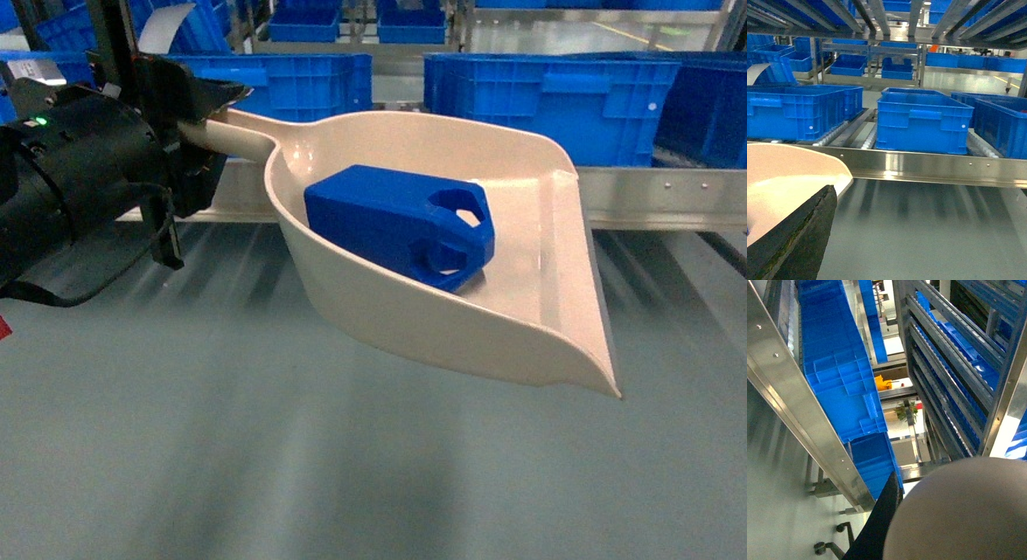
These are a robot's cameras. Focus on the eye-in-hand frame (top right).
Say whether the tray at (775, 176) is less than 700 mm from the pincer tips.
yes
